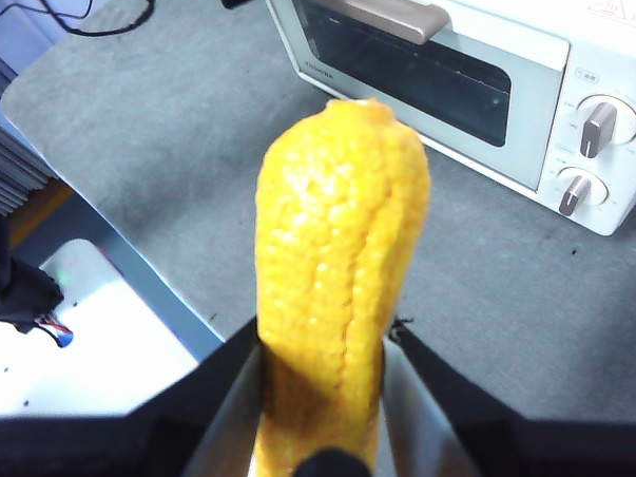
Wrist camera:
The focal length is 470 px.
### Along the viewing direction, how far away is the point at 601,315? Spell it out.
Thirty-eight centimetres.

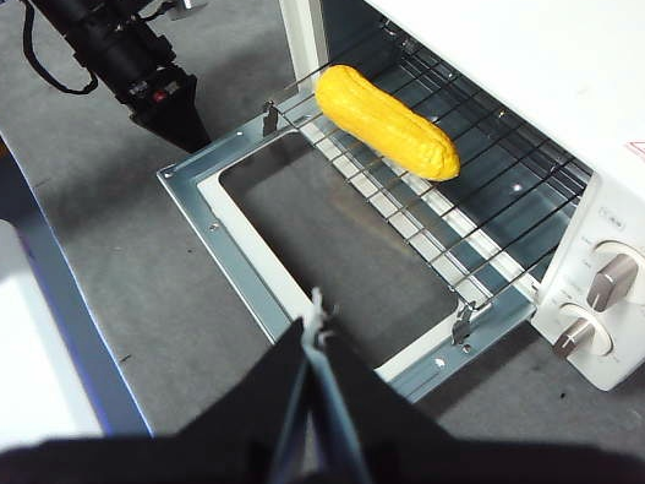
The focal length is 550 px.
### Along the viewing direction, how far away is the point at 75,11? Spell it out.
Thirty-nine centimetres.

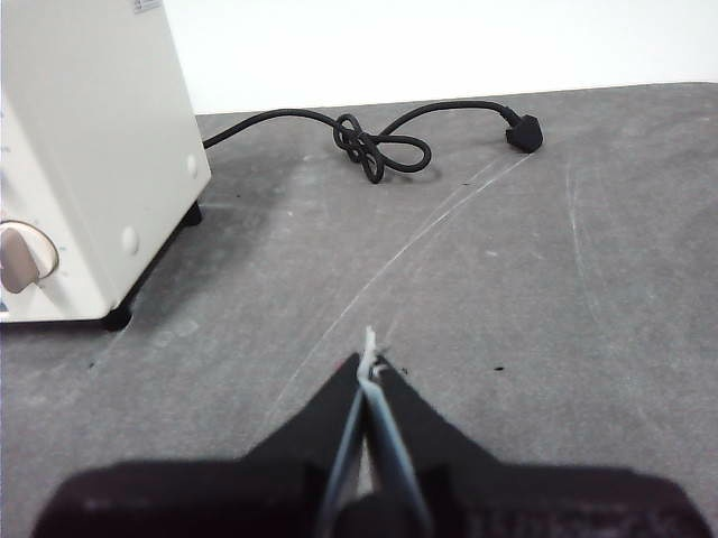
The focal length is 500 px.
### Along the viewing direction, how far away is the point at 91,169? Spell it out.
Twenty-nine centimetres.

